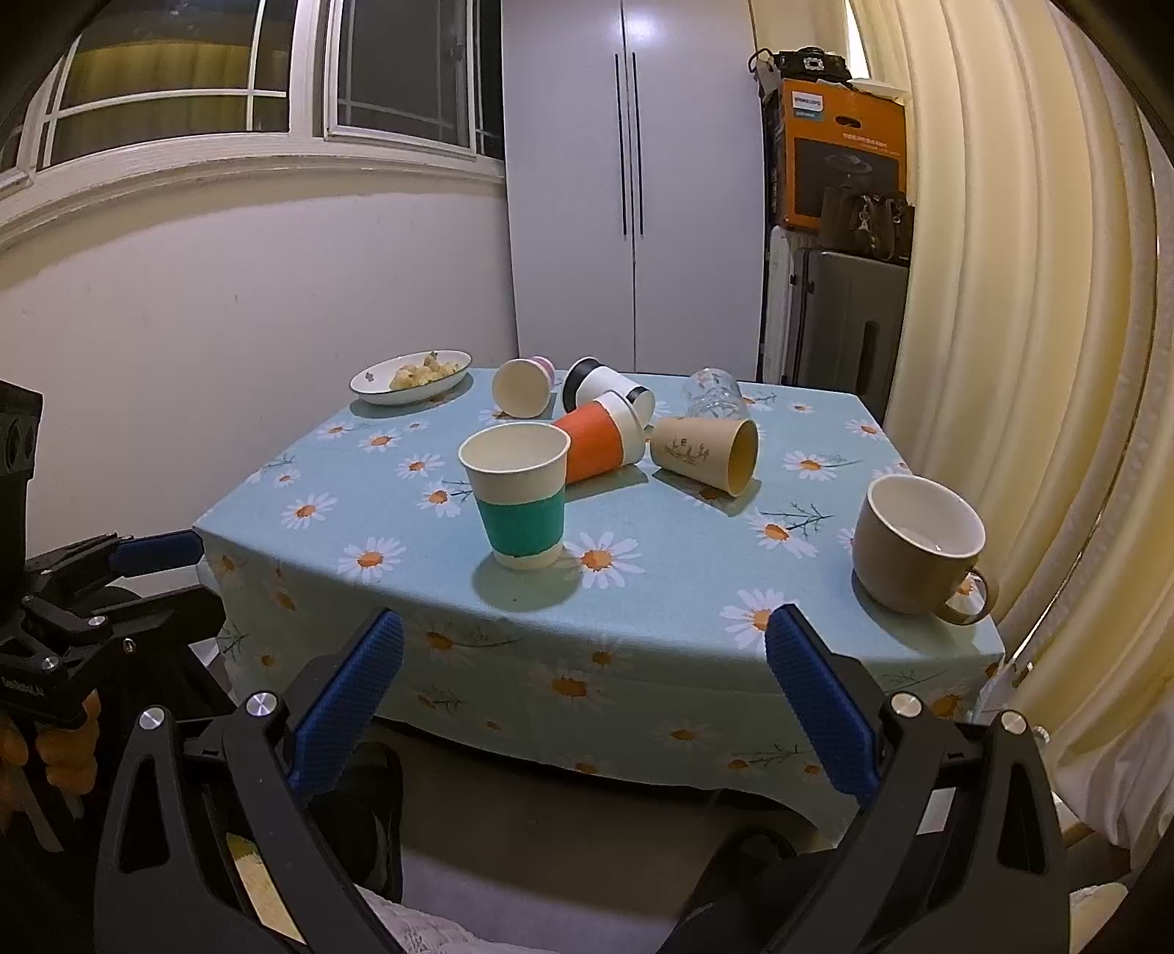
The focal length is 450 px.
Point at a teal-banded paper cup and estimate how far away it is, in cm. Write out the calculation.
Location: (503, 448)
Endpoints: (505, 565), (516, 423)
Apparent size = √((516 - 505)² + (565 - 423)²) = 142 px
Actual size ≈ 10.6 cm
Distance from the camera = focal length · actual size / apparent size = 450 · 10.6 / 142 = 33.6 cm
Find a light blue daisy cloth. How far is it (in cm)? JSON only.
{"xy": [621, 660], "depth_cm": 27.6}
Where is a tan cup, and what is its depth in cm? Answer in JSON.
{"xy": [935, 525], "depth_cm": 26.9}
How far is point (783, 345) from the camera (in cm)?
143.5
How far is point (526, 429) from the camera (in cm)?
32.9
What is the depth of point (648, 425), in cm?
53.0
